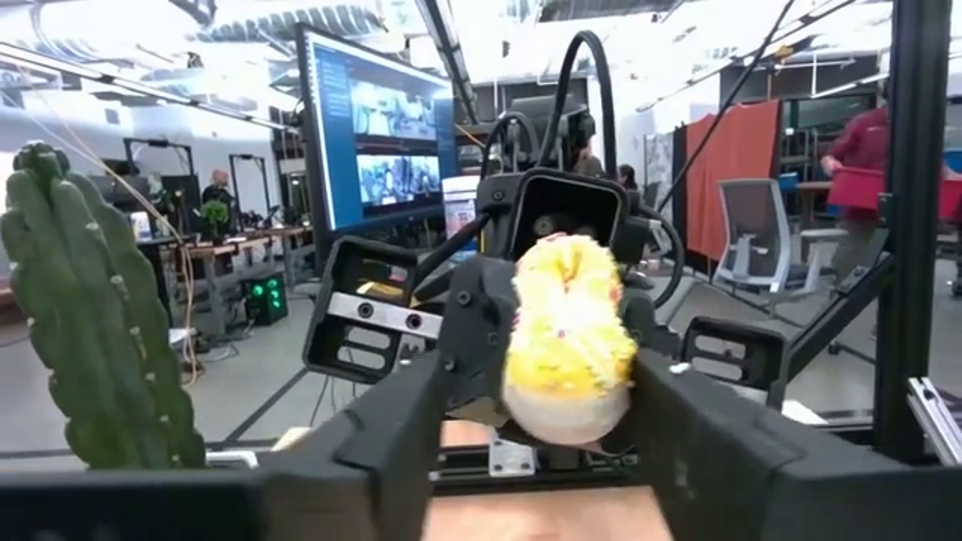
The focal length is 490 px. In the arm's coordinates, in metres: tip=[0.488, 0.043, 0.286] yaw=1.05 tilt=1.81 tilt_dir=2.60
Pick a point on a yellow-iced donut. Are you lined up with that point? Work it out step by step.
Yellow-iced donut: pixel (573, 347)
Where the gripper would land if lowered straight down: (530, 360)
Error right in the picture ≈ 0.008 m
Error up in the picture ≈ -0.013 m (as if seen from straight overhead; perspective puts the point's pixel above the landing spot)
Picture right, in the arm's axes = (cos(yaw), sin(yaw)) = (cos(1.05), sin(1.05)) = (0.498, 0.867)
Picture up, in the arm's axes = (-sin(yaw), cos(yaw)) = (-0.867, 0.498)
Move = error right · picture right + error up · picture up = 0.008 · (0.498, 0.867) + (-0.013) · (-0.867, 0.498) = (0.015, 0.000) m
New position = tip + move = (0.488, 0.043) + (0.015, 0.000) = (0.503, 0.043) m
Distance to move = √(0.015² + 0.000²) = 0.015 m
Lined up (within 0.02 m)? 0.015 < 0.02, so yes
